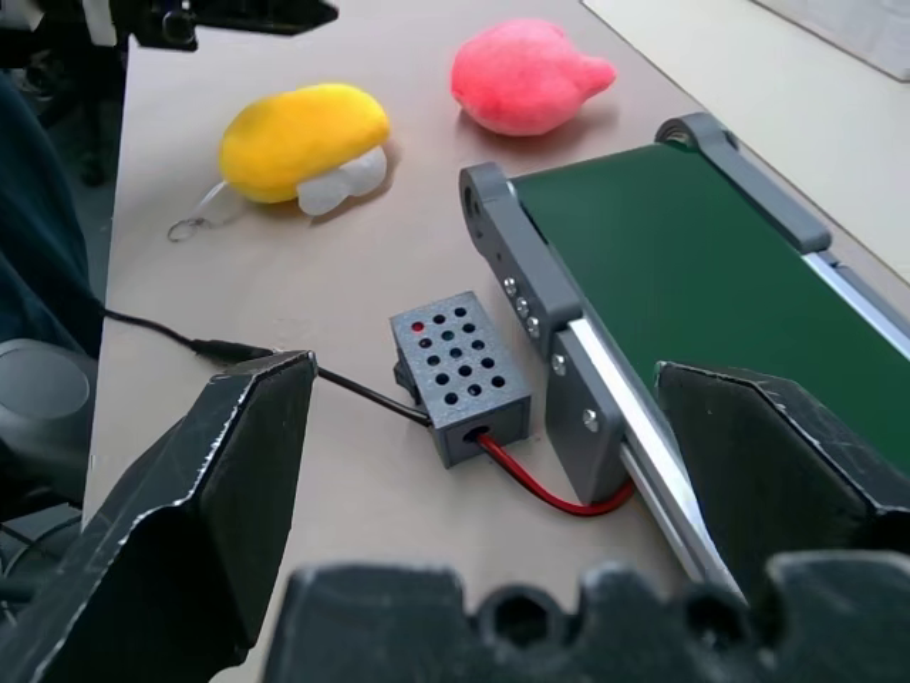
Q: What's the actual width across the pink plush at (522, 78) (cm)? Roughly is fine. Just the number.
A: 7
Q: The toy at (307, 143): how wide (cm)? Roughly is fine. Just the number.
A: 9
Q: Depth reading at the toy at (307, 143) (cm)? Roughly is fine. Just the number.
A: 32
